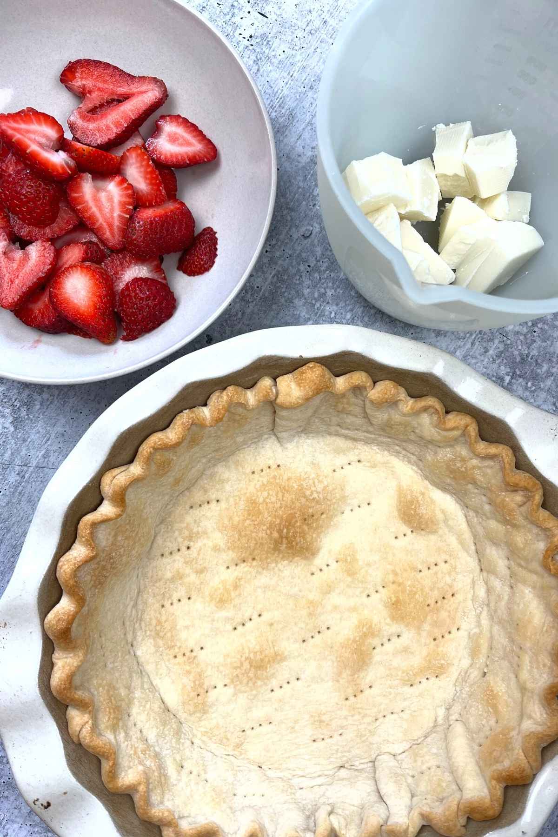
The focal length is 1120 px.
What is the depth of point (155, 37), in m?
0.50
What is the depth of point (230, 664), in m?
0.51
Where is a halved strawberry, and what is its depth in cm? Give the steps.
Position in the image: (109, 101)
Endpoints: (62, 83), (160, 106)
Span in the image = sqrt((160 - 62)**2 + (106 - 83)**2) = 101 px
Actual span ~ 4.5 cm
Distance from the camera = focal length * actual span / span in the image = 1120 * 4.5 / 101 = 49.9 cm
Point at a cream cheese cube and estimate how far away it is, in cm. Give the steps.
Position in the image: (498, 256)
Endpoints: (460, 284), (534, 228)
Span in the image = sqrt((534 - 460)**2 + (284 - 228)**2) = 93 px
Actual span ~ 4.0 cm
Distance from the camera = focal length * actual span / span in the image = 1120 * 4.0 / 93 = 48.2 cm
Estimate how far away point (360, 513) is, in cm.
51.5
